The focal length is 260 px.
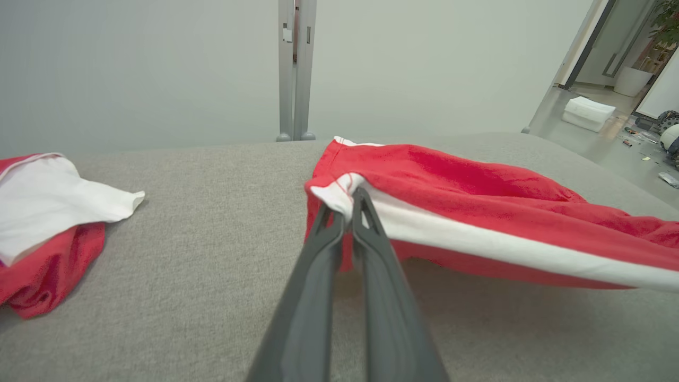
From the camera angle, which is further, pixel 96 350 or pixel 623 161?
pixel 623 161

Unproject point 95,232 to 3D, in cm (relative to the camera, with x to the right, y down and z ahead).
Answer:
(-19.4, 3.9, 20.0)

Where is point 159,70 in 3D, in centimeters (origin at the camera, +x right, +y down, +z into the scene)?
(-36.6, -23.1, 51.8)

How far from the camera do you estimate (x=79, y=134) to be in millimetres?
523

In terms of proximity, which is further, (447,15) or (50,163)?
(447,15)

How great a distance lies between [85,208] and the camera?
20.4 cm

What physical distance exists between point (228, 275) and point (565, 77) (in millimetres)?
5124

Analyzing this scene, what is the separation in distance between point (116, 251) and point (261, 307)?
0.128 m

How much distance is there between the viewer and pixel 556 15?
796 millimetres

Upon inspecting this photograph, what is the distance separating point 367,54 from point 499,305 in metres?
0.622

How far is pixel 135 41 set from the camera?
0.476 m

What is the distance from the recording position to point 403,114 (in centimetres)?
80.2

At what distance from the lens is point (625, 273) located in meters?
0.121

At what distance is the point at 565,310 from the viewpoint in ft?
0.703

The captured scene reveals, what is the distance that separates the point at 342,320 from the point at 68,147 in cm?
69.5

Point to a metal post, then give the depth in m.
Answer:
(296, 69), 0.621 m

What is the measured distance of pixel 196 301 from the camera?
17.8cm
